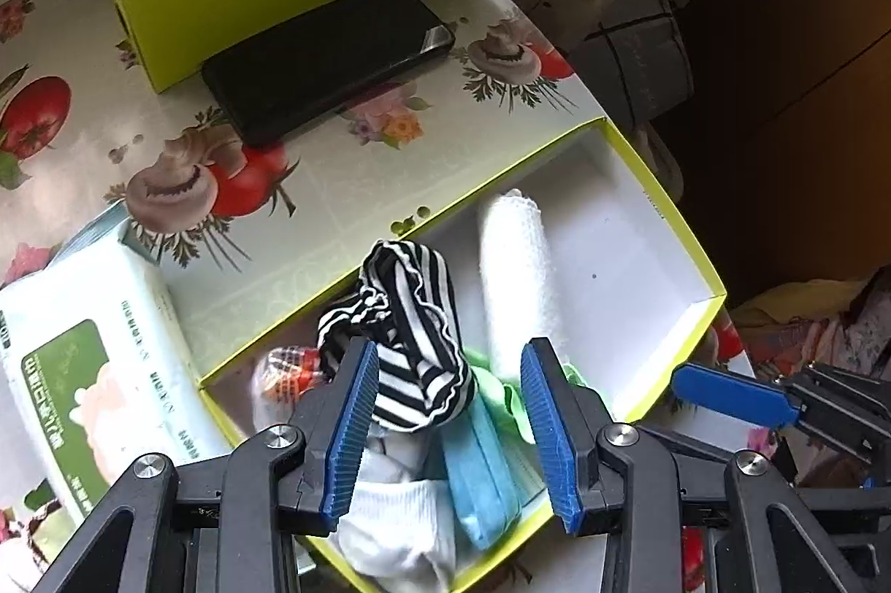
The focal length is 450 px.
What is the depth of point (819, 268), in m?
0.744
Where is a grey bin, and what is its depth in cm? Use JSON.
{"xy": [639, 61], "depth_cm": 58.9}
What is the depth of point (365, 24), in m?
0.279
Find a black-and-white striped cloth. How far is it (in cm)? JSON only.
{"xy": [405, 331], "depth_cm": 18.8}
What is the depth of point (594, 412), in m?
0.088
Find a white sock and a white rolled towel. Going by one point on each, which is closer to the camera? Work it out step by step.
White sock: at (398, 528), depth ~ 15.6 cm
White rolled towel: at (515, 280), depth ~ 22.5 cm
Comparison: 15.6 < 22.5
Closer: white sock
